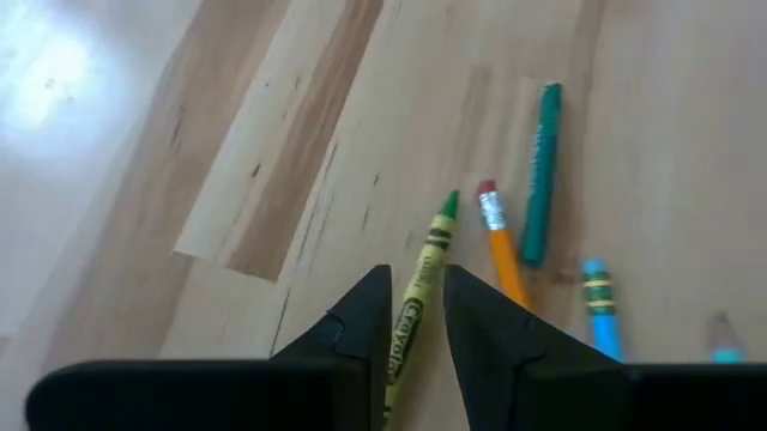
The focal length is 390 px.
Operator: what depth is the green pen @ [544, 159] at
(in centimeters)
Robot: 14.9 cm
Operator: The orange pencil @ [491, 202] is the target. How far do I shift sideways and vertically to align in centimeters?
Robot: 2.9 cm right; 1.1 cm up
Operator: How far must I translate sideways so my jaws align with the green pen @ [544, 159] in centimeters?
Robot: 5.1 cm right
Operator: How far is the yellow-green crayon @ [433, 255] from the end effector fingertips in centimeters?
Robot: 3.3 cm
Operator: What is the remaining forward travel for the fingers to reach the orange pencil @ [491, 202] in centimeters?
Robot: 4.1 cm
